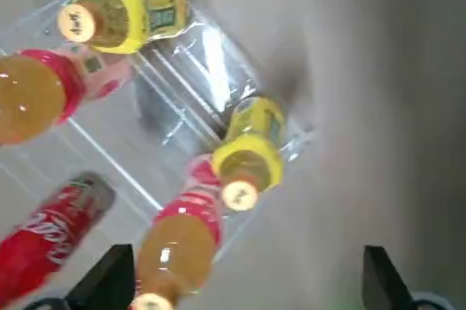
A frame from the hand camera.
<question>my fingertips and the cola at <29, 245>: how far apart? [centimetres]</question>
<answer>I'd put it at 23.5 cm.</answer>
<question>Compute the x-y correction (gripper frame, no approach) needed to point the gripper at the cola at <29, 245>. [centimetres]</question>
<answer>Shift 18.3 cm left and 6.1 cm down.</answer>
